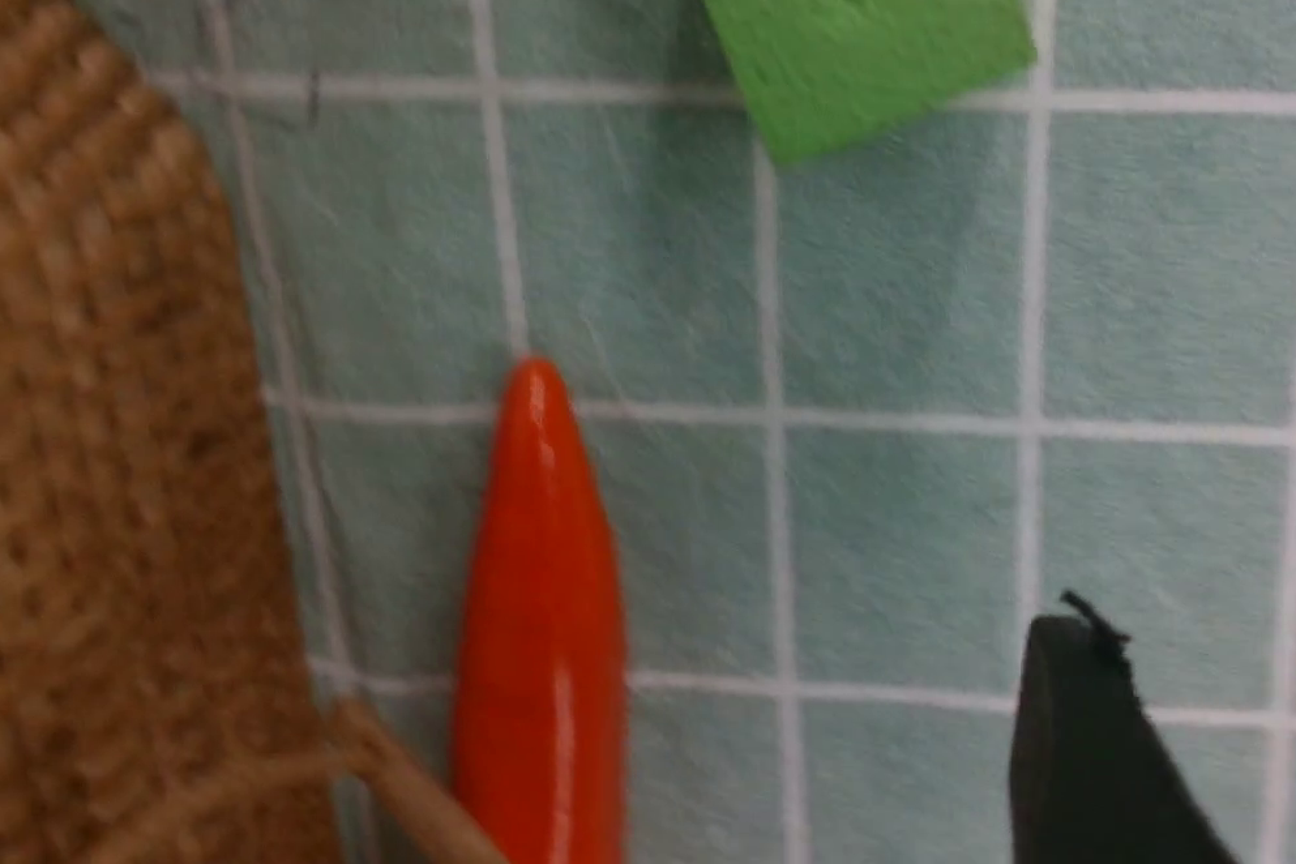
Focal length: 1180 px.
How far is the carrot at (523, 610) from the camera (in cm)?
18.4
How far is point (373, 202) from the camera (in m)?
0.187
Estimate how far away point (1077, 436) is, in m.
0.184
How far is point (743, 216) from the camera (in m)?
0.181
